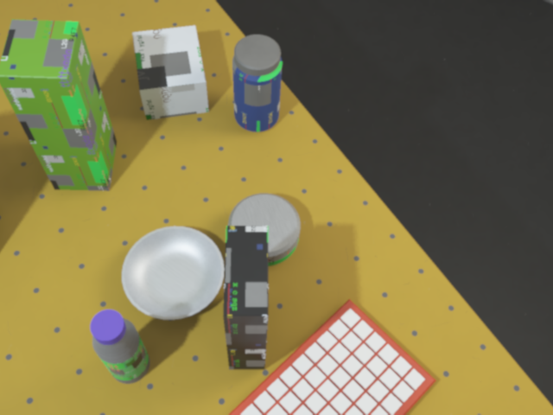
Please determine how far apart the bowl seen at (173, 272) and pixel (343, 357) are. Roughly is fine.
approximately 0.22 metres
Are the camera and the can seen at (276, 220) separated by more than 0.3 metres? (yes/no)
yes
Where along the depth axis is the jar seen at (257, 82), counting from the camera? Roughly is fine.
approximately 0.78 metres
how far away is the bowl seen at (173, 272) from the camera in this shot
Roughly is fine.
approximately 0.77 metres
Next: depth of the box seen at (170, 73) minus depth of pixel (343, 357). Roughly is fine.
approximately 0.12 metres
